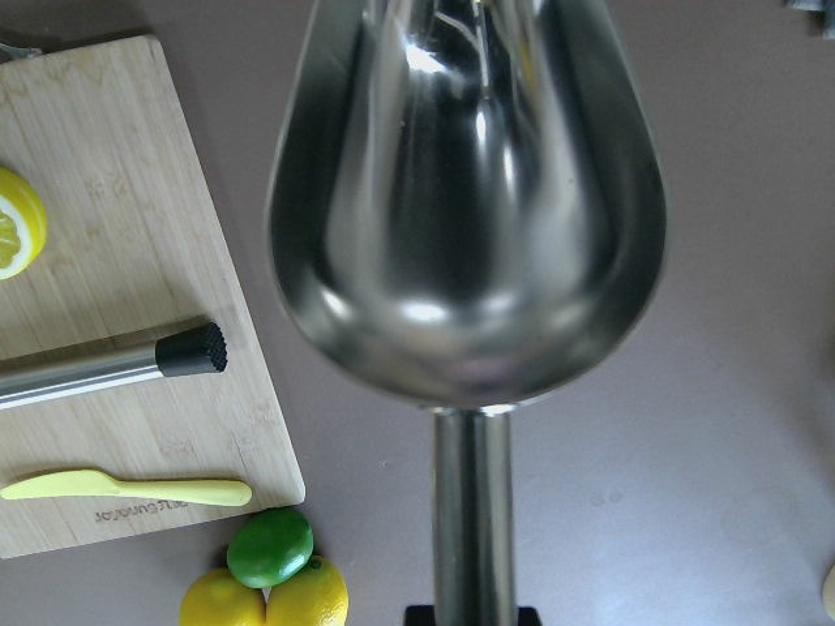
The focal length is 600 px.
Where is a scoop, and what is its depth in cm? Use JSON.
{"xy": [462, 194], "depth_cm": 12.2}
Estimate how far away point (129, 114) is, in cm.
33.4
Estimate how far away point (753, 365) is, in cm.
45.8
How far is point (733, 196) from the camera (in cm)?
40.0
